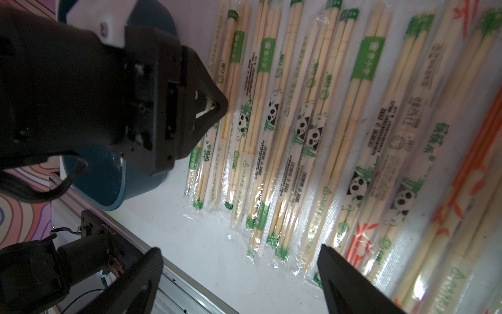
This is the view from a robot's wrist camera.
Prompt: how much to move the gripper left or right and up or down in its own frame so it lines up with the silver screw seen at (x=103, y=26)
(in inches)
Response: It's 3.0 inches to the left and 4.1 inches up.

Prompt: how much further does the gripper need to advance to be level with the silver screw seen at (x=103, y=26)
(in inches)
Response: Close to 2.0 inches.

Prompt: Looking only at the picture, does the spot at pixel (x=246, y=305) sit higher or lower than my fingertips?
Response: In the picture, the spot at pixel (x=246, y=305) appears lower than the fingertips.

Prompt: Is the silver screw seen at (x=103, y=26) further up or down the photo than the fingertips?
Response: In the photo, the silver screw seen at (x=103, y=26) appears further up.

